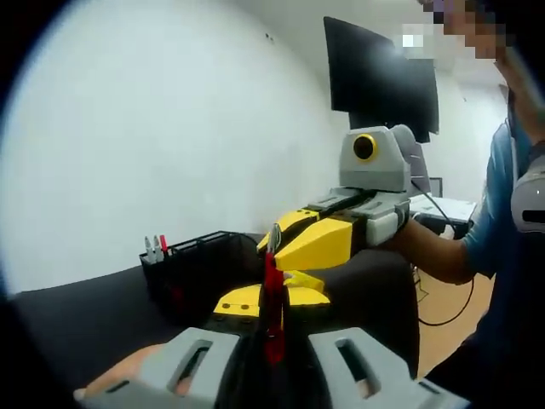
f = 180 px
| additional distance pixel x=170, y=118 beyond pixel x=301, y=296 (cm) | 44.8 |
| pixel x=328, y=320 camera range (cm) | 6.2 |
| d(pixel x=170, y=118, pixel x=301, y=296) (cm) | 70.9 |
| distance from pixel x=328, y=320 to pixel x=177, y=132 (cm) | 71.4 |
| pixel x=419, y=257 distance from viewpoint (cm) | 18.5 |
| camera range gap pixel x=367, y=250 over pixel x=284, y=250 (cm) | 35.1 |
